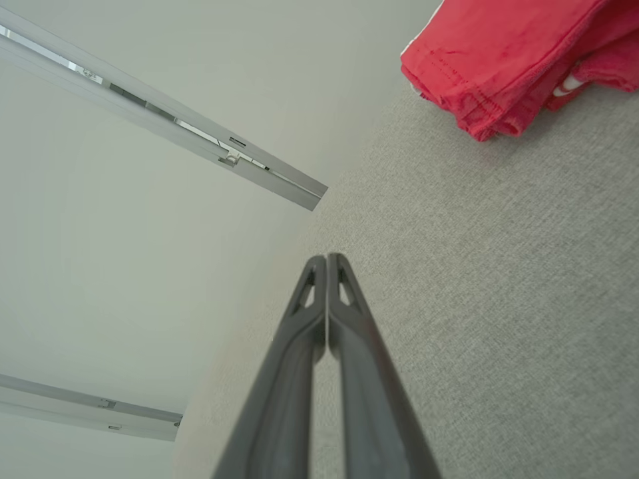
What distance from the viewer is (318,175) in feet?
2.51

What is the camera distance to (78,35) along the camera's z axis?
566 millimetres

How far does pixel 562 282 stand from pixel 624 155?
0.07m

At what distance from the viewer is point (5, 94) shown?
0.60 meters

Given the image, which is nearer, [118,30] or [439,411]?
[439,411]

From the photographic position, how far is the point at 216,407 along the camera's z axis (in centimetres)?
44.0

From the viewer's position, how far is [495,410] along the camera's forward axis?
0.15 meters

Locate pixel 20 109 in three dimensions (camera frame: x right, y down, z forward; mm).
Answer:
(-589, -257, 618)

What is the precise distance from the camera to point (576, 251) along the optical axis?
0.15 metres

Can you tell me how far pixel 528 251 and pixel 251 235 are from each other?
2.366 feet

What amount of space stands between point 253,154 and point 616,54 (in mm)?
649

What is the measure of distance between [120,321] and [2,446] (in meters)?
0.48

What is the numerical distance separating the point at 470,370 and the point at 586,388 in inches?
1.97

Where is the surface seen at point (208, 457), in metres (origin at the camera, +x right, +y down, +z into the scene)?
(-0.134, 0.264, 0.391)

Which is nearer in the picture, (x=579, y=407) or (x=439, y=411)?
(x=579, y=407)

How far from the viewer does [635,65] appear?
5.69 inches

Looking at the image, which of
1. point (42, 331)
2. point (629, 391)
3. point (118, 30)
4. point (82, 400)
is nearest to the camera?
point (629, 391)

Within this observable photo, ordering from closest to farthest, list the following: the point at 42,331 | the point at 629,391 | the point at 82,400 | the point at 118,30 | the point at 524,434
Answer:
1. the point at 629,391
2. the point at 524,434
3. the point at 118,30
4. the point at 42,331
5. the point at 82,400

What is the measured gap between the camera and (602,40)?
0.472ft

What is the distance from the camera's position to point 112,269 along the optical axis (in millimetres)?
838

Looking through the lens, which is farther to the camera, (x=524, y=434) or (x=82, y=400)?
(x=82, y=400)

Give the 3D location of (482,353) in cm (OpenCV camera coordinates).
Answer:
(8.3, 5.8, 16.7)

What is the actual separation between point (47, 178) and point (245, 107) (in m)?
0.47
